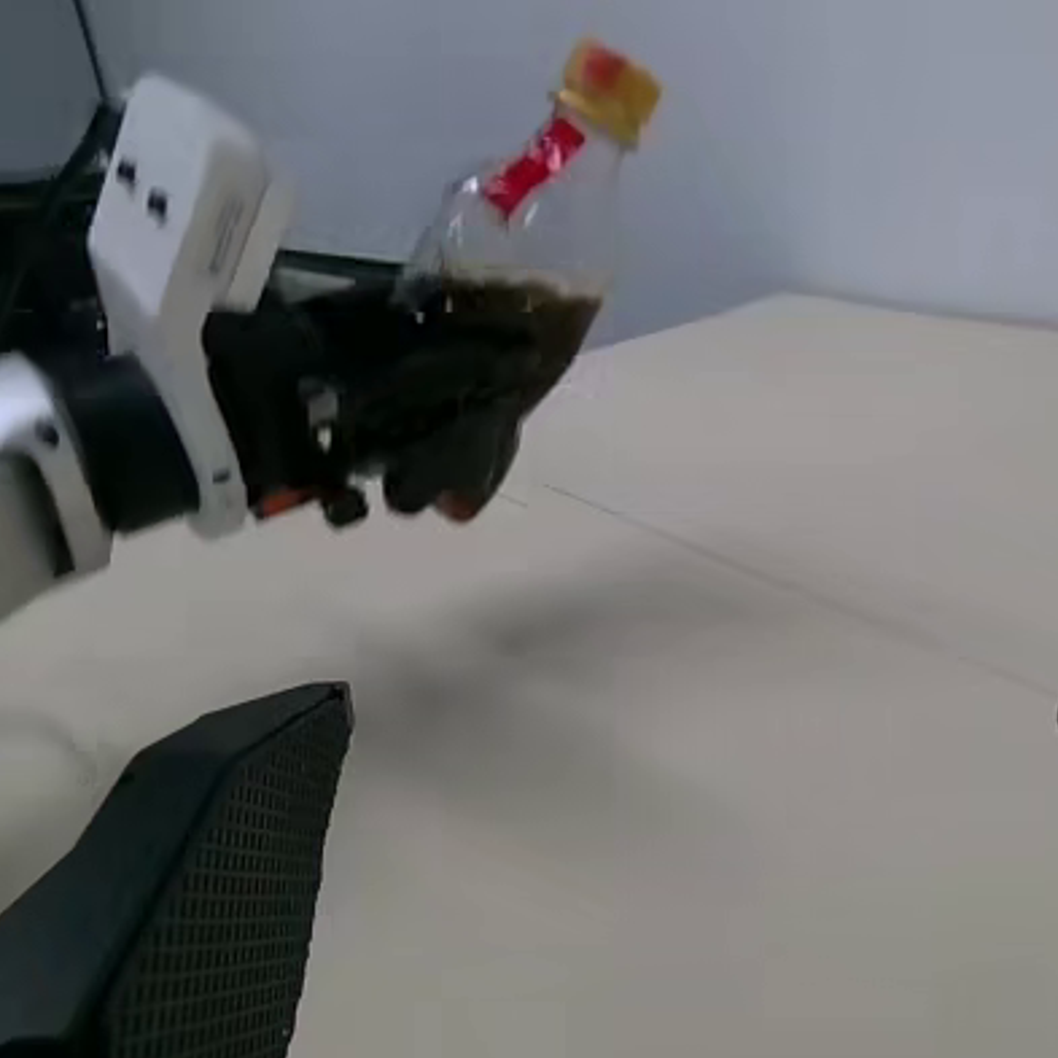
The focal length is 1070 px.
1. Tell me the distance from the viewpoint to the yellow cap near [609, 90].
It's about 12.1 in away.
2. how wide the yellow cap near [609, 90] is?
1.1 in wide.
